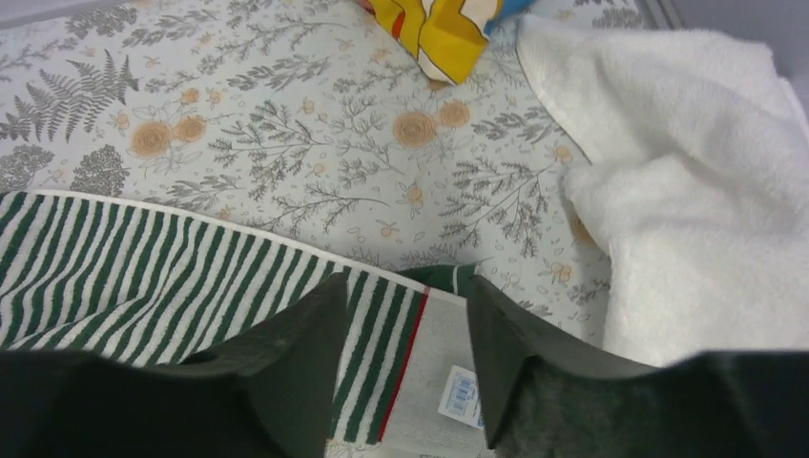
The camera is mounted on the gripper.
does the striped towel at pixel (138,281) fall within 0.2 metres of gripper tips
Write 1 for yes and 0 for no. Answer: 0
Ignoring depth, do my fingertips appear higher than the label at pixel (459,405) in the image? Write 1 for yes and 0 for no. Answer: 1
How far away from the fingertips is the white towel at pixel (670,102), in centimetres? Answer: 26.3 centimetres
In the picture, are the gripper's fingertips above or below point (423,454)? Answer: above
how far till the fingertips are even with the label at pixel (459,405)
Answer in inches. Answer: 0.6 inches
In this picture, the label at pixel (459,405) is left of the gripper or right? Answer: right
